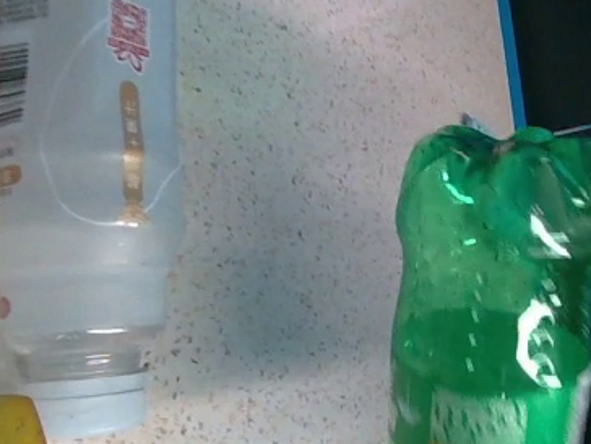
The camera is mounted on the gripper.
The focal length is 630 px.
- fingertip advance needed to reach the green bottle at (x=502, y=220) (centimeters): 8.3
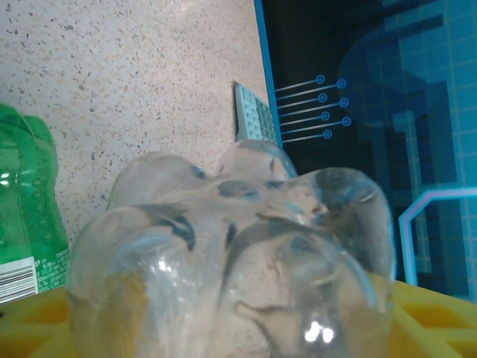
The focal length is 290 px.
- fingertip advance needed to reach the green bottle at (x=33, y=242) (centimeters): 3.0
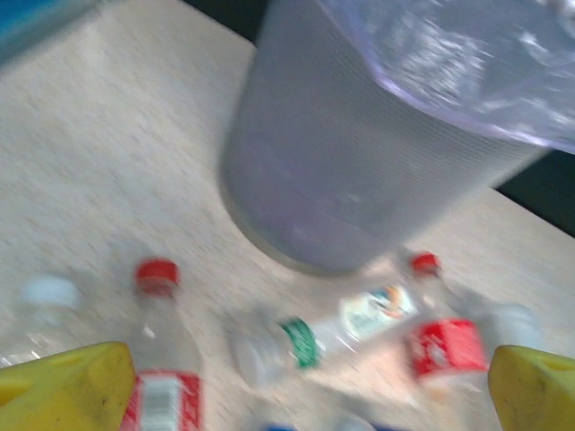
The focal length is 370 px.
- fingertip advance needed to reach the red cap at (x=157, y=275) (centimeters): 13.8
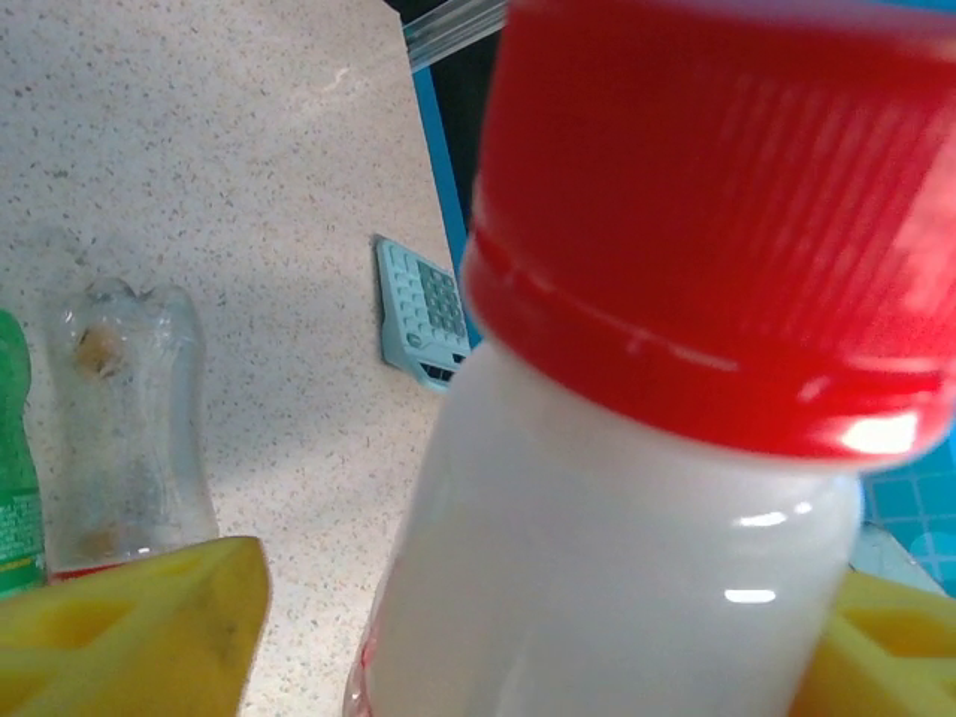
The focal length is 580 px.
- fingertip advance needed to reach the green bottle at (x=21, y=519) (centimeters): 7.5
